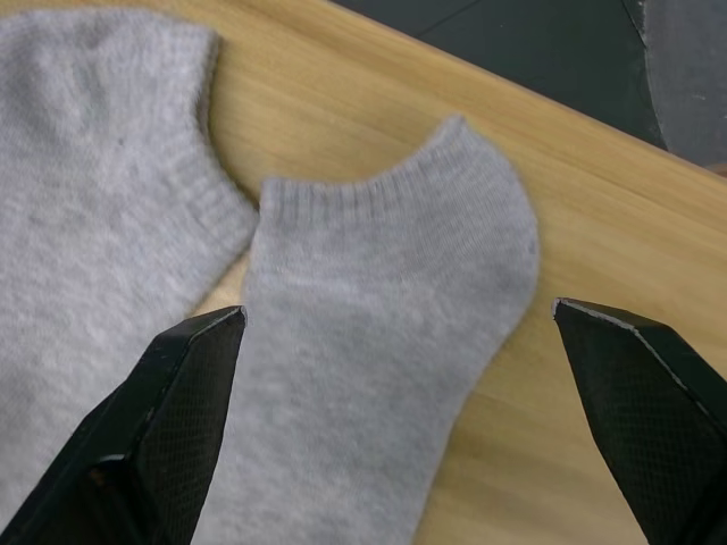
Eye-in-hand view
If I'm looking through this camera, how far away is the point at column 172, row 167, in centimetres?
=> 13.4 cm.
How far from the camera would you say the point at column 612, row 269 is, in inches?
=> 6.2 in.
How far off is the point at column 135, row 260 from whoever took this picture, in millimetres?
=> 135 mm.
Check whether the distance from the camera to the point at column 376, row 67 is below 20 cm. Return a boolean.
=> True
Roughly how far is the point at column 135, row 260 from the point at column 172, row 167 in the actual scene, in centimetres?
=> 3.1 cm.
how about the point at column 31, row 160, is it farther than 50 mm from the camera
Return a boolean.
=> True
